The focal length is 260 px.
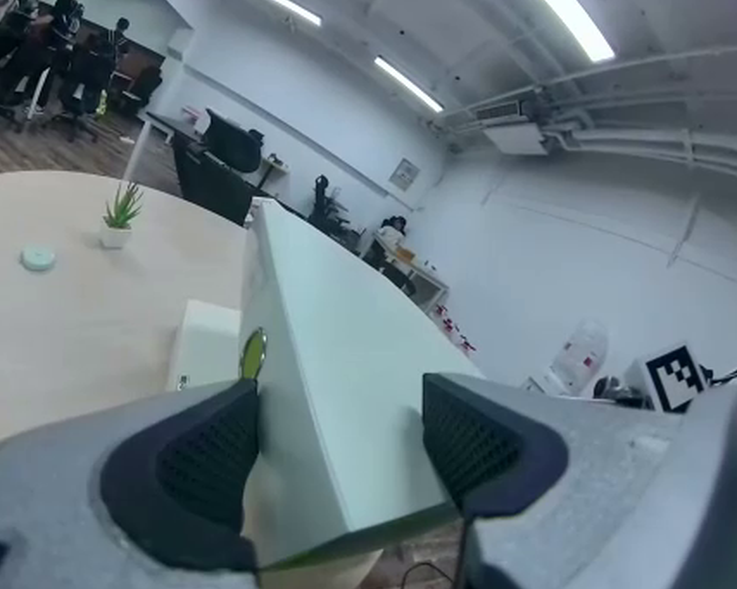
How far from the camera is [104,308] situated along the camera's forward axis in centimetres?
26.4

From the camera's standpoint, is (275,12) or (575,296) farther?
(275,12)

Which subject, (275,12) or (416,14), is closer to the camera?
(416,14)

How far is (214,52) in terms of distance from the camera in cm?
299.7

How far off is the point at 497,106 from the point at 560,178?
1169 millimetres

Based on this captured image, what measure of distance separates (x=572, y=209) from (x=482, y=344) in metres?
1.71

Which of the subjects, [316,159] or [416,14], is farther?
[316,159]

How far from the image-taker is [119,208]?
31.7 cm

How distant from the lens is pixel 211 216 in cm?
74.5

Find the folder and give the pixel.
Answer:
(342, 387)

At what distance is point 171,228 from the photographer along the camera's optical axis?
0.53 metres

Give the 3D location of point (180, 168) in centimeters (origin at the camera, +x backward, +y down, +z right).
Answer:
(-85.3, -51.2, -79.5)

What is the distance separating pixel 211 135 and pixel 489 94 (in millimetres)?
3932

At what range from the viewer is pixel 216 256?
1.911 ft

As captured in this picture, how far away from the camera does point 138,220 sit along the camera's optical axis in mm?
458

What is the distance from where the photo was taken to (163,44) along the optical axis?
2.57m

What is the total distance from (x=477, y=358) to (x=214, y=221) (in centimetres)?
267.5

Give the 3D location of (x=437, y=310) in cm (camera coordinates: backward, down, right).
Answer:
(-326.1, 20.2, 85.7)
